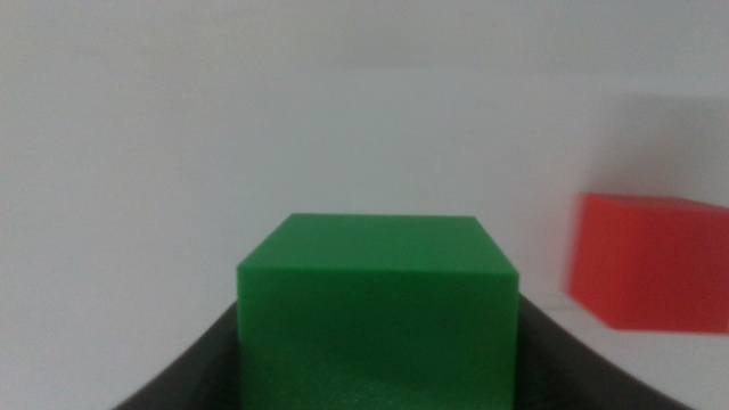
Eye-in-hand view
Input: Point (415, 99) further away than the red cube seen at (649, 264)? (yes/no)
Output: Yes.
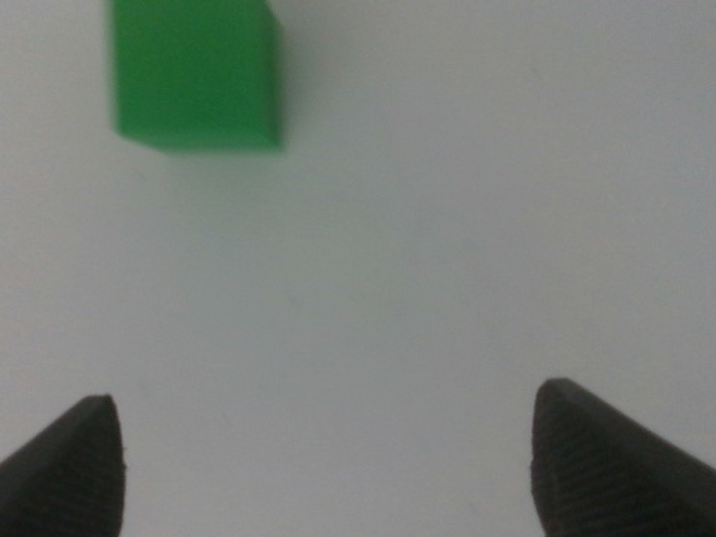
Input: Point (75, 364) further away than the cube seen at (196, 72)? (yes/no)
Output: Yes.
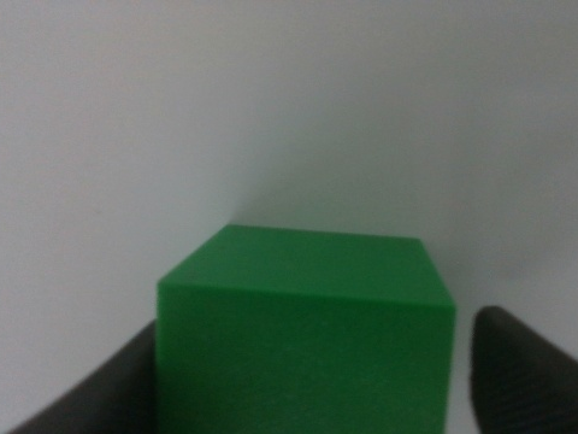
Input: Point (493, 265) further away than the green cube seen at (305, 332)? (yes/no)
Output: Yes.
